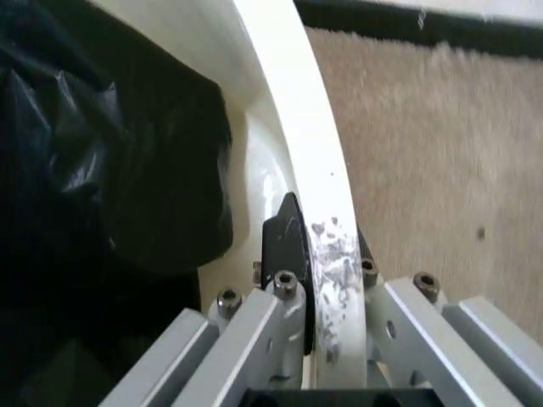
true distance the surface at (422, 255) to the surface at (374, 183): 0.102 meters
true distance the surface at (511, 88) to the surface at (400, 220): 0.214 meters
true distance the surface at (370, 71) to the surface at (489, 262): 0.268 meters
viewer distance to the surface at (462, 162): 0.396 meters
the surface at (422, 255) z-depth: 0.394 meters
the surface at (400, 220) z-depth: 0.404 meters
